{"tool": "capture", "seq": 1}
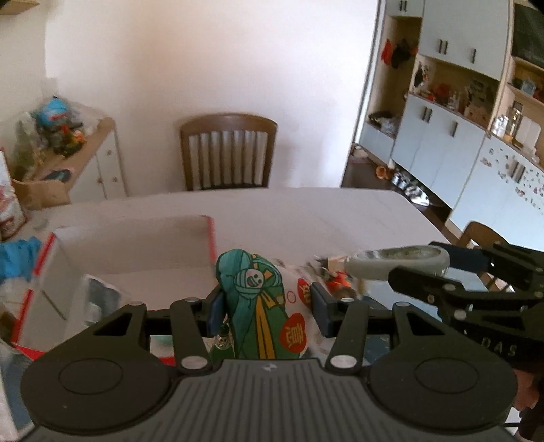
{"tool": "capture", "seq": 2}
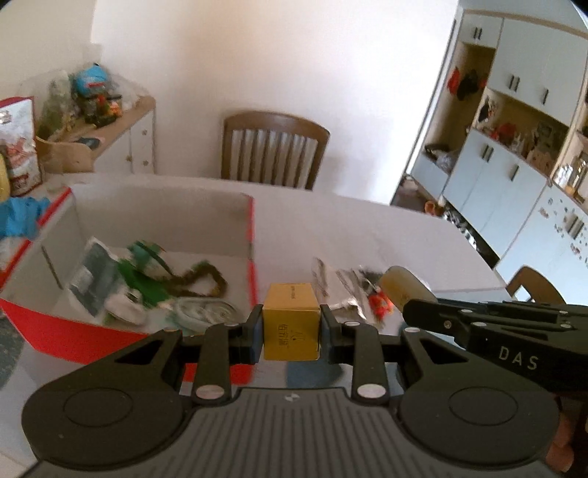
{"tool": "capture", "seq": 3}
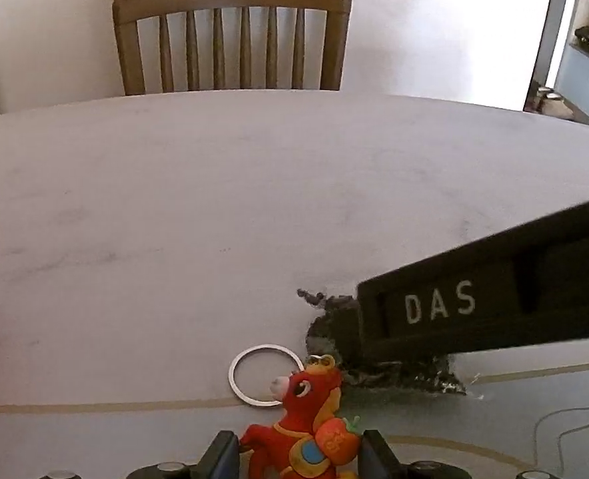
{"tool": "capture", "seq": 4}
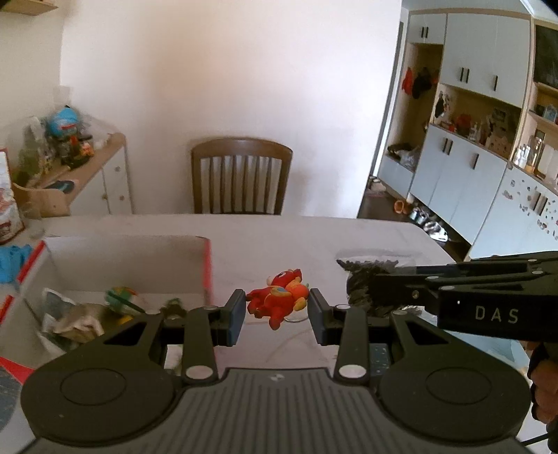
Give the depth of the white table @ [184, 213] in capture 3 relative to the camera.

~27.1 cm

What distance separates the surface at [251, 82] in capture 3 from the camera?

~101.1 cm

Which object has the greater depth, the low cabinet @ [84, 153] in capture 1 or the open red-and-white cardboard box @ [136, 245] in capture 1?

The low cabinet

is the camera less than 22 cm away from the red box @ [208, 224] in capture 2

No

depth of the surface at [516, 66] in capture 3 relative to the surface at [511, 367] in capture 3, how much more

~92.4 cm

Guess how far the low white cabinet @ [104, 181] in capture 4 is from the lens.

~78.4 cm

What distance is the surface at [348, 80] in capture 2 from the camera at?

~104.2 cm

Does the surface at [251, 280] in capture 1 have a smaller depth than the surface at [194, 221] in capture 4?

Yes

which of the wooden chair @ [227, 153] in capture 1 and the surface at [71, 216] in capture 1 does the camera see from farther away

The wooden chair @ [227, 153] in capture 1

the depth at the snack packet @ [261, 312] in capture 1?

~12.2 cm

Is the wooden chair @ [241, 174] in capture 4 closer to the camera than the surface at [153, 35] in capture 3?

No

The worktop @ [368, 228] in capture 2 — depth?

~56.1 cm

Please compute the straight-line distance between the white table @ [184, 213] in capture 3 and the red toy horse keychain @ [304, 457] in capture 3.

~16.9 cm

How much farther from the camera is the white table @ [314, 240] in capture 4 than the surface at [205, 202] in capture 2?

21.5 cm

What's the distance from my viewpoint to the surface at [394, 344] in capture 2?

~9.0 cm

